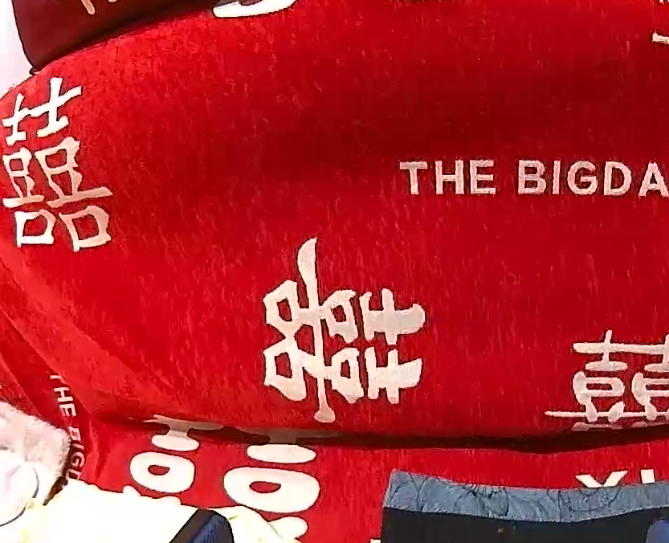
**If you measured straight from the surface at (210, 352) to the surface at (556, 254) with a ruler, what would you get, in mm?**
Around 418 mm, point to point.

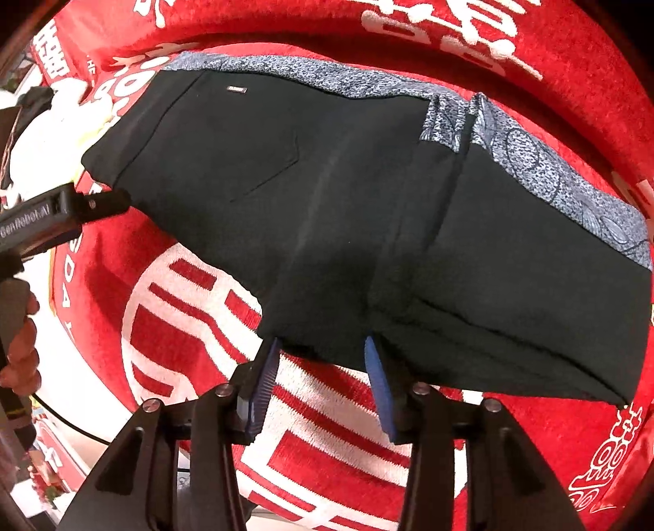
**If you measured straight from the surface at (425, 345) to the surface at (172, 435) with a ruler, what would you get, in mm?**
Around 122 mm, point to point.

